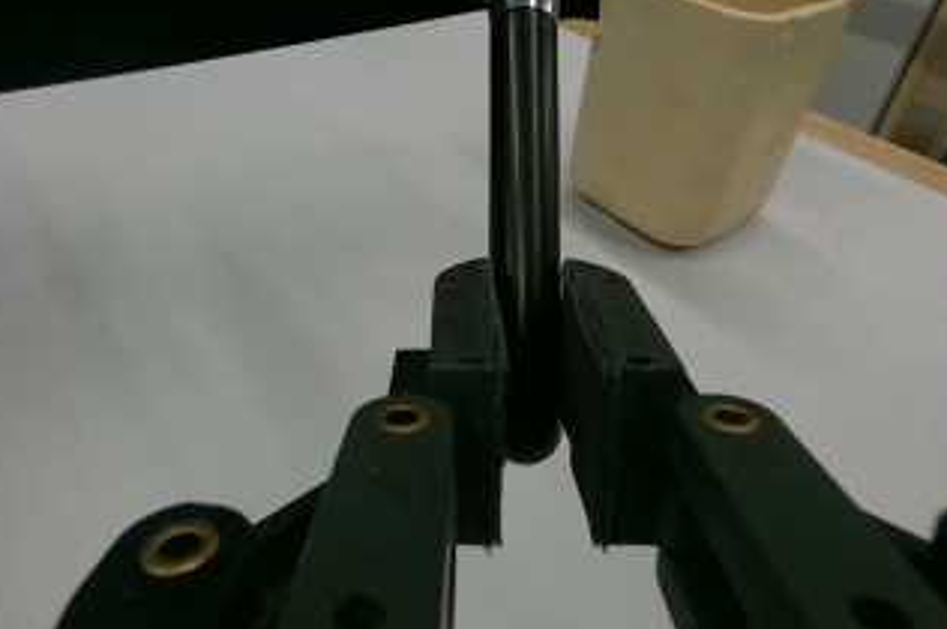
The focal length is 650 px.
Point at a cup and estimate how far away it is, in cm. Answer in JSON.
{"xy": [720, 28], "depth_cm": 23.8}
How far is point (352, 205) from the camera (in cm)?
31.4
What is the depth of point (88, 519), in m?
0.18
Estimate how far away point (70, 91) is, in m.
0.38
